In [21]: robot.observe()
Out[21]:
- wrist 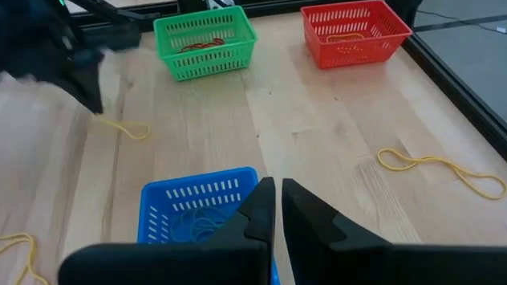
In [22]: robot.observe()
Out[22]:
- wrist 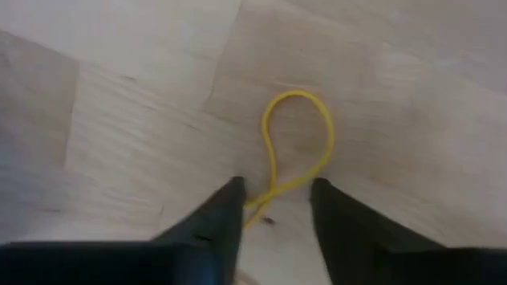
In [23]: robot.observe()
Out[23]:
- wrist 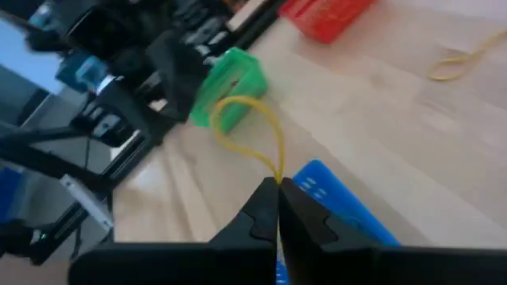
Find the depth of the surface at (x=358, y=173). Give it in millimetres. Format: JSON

{"value_mm": 299}

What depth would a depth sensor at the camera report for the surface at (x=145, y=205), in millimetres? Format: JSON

{"value_mm": 517}

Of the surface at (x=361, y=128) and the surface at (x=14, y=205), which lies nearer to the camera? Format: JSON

{"value": "surface at (x=361, y=128)"}

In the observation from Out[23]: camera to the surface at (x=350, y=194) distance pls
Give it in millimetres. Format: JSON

{"value_mm": 234}

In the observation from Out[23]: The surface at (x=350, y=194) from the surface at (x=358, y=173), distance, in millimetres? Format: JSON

{"value_mm": 74}

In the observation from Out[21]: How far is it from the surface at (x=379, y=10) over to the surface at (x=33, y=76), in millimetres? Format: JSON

{"value_mm": 516}

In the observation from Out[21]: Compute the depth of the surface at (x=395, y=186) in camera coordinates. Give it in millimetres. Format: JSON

{"value_mm": 310}

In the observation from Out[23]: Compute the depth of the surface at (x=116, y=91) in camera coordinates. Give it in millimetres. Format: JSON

{"value_mm": 235}

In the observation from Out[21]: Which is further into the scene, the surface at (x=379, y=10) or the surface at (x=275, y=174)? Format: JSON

{"value": "surface at (x=379, y=10)"}

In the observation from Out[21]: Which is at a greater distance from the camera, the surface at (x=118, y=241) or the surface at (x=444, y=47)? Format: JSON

{"value": "surface at (x=444, y=47)"}

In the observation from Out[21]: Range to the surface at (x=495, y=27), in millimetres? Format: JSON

{"value_mm": 1989}

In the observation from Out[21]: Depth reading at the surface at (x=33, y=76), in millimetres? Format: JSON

{"value_mm": 256}

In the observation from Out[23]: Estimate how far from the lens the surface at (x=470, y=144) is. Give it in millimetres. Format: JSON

{"value_mm": 247}

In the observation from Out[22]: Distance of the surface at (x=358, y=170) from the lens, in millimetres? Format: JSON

{"value_mm": 97}

